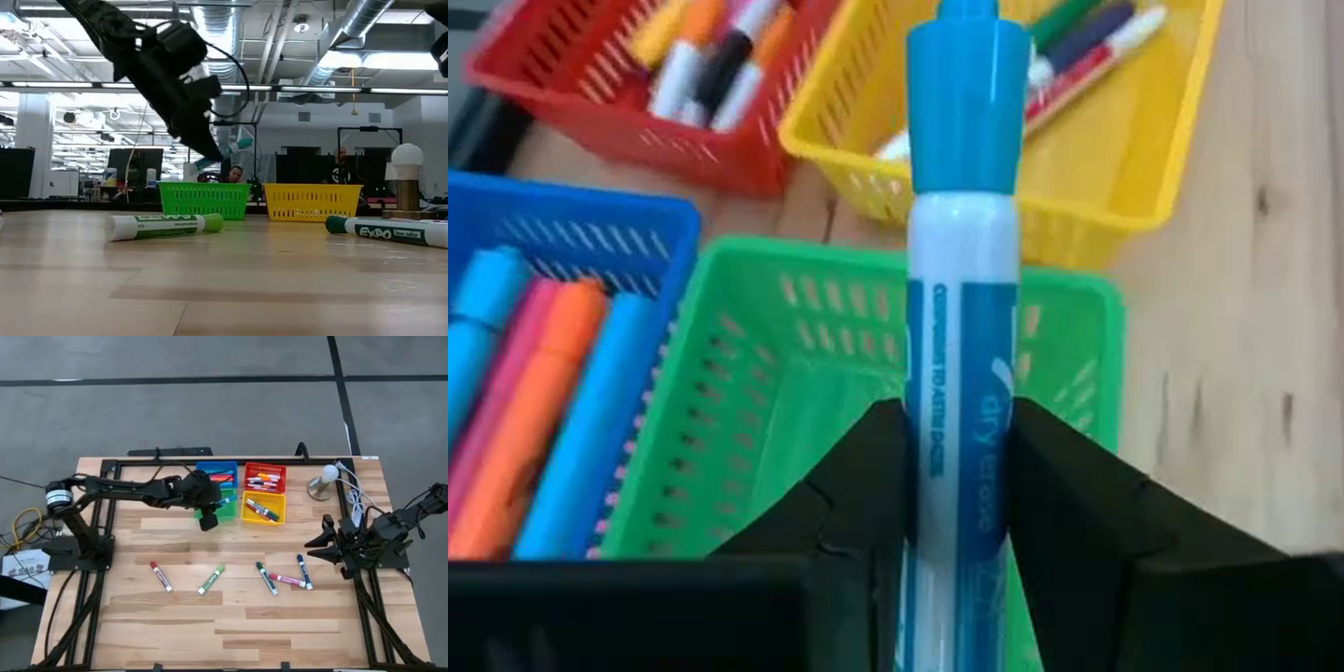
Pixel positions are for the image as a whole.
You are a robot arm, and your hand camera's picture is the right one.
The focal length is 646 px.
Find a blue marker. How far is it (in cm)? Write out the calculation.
Position in the image: (958, 297)
Endpoints: (906, 329), (1016, 332)
Span in pixels = √((1016 - 906)² + (332 - 329)²) = 110 px
Real span ≈ 1.5 cm
Depth = focal length · real span / span in pixels = 646 · 1.5 / 110 = 8.8 cm
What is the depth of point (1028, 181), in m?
0.237
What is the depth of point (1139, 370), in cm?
20.8
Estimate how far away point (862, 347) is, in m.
0.207
